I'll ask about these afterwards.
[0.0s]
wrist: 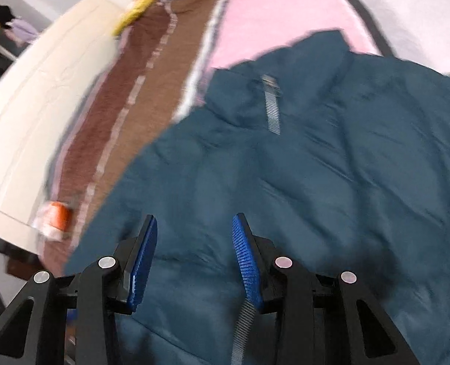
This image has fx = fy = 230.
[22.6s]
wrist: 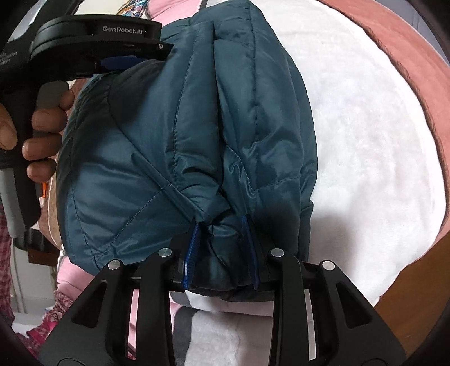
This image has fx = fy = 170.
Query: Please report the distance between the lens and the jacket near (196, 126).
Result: ~10.8 cm
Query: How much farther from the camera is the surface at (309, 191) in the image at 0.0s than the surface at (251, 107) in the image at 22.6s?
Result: 9.1 cm
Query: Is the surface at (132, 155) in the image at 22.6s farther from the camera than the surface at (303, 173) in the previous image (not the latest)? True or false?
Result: false
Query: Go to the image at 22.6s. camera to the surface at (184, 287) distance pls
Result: ~6.2 cm
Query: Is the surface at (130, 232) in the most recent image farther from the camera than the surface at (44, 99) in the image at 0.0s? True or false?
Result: false
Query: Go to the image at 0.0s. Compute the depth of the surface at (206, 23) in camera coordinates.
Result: ~61.6 cm
